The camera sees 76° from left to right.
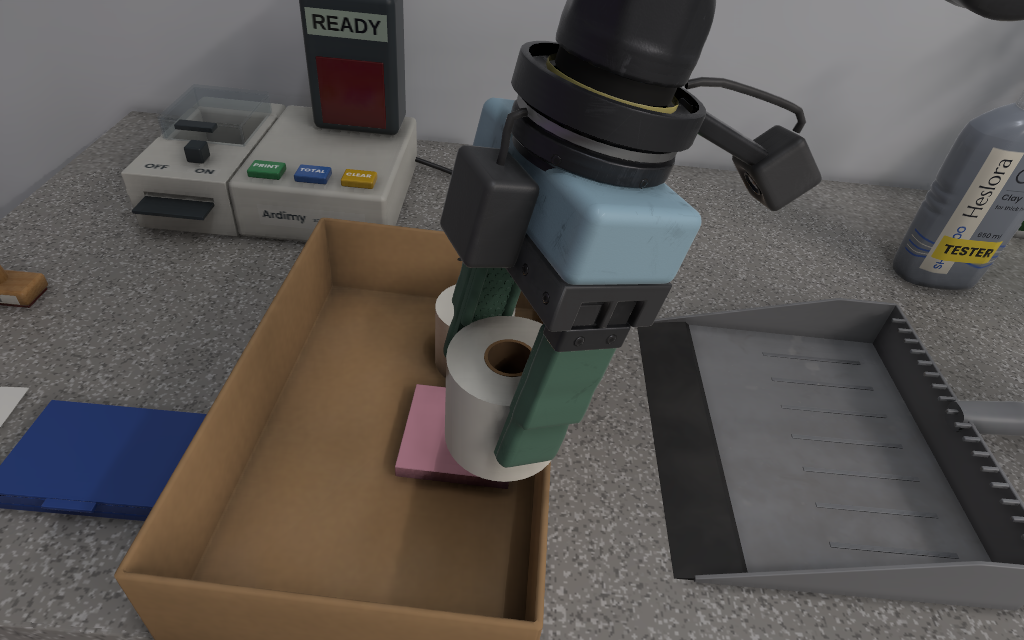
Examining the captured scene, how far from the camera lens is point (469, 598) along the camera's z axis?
0.377 m

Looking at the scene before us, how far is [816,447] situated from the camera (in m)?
0.487

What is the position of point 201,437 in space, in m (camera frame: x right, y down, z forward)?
(-0.174, 0.066, 0.364)

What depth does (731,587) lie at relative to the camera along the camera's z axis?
0.401 m

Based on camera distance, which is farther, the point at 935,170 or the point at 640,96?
the point at 935,170

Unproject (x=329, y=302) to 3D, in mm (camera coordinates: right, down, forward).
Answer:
(-158, -15, 563)

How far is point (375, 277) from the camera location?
1.868 ft

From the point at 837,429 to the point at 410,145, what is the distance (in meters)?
0.495

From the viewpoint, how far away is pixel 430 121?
31.76 inches

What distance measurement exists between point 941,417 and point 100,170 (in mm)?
830

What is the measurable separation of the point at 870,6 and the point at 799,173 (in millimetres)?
581

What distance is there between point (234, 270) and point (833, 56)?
2.229 feet

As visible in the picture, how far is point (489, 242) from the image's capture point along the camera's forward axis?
9.27 inches

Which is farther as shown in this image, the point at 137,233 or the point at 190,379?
the point at 137,233

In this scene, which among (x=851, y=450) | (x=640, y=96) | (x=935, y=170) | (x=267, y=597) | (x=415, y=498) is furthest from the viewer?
(x=935, y=170)

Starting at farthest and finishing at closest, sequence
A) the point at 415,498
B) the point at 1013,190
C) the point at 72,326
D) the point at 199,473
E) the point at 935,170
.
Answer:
the point at 935,170 → the point at 1013,190 → the point at 72,326 → the point at 415,498 → the point at 199,473

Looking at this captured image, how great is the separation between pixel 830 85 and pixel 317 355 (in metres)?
0.649

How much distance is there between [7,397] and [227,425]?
7.72 inches

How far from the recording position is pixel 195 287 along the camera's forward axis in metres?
0.571

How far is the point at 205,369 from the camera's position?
19.68 inches

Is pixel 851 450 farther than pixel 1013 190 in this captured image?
No

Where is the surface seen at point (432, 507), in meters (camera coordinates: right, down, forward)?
(-0.051, 0.121, 0.420)

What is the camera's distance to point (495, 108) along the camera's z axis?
0.261 metres
